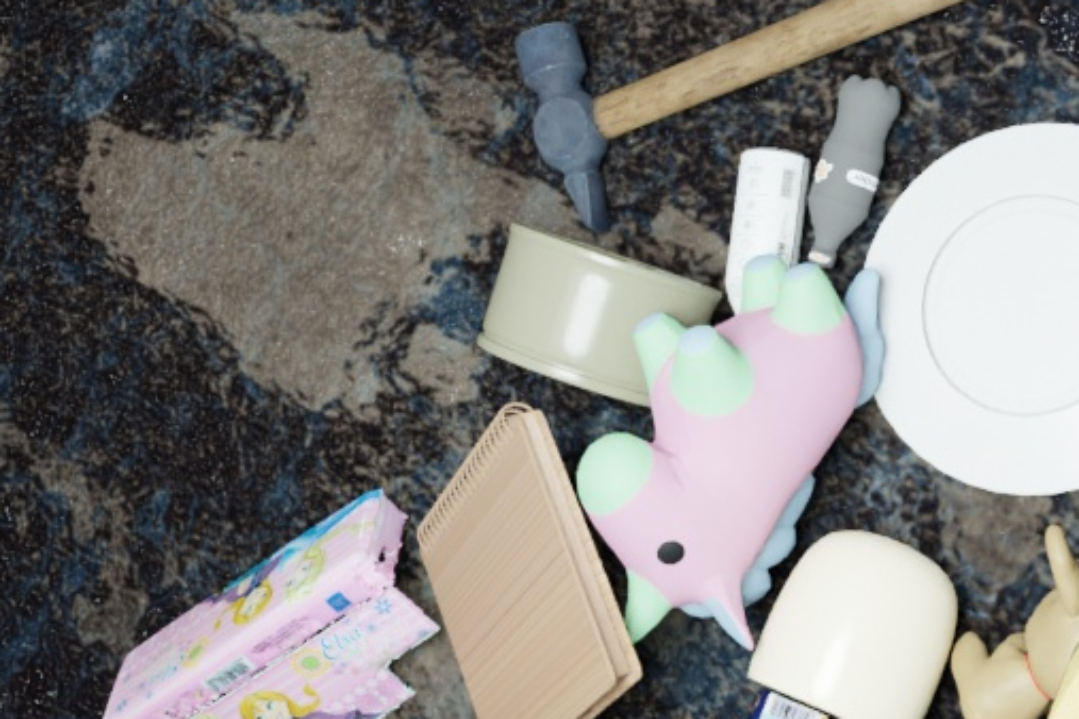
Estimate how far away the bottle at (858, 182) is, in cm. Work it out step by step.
Edges: (878, 79), (818, 265)
Actual size ≈ 11.2 cm
Size in the image = √((878 - 818)² + (265 - 79)²) = 195 px
Focal length ≈ 1950 px
Distance from the camera = focal length × actual size / size in the image = 1950 × 11.2 / 195 = 112.0 cm
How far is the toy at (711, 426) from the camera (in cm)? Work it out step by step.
Edges: (812, 262), (631, 638)
Actual size ≈ 23.0 cm
Size in the image = √((812 - 631)² + (638 - 262)²) = 417 px
Distance from the camera = focal length × actual size / size in the image = 1950 × 23.0 / 417 = 107.6 cm
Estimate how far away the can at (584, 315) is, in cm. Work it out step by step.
Edges: (503, 253), (708, 321)
Actual size ≈ 12.5 cm
Size in the image = √((708 - 503)² + (321 - 253)²) = 216 px
Distance from the camera = focal length × actual size / size in the image = 1950 × 12.5 / 216 = 112.8 cm
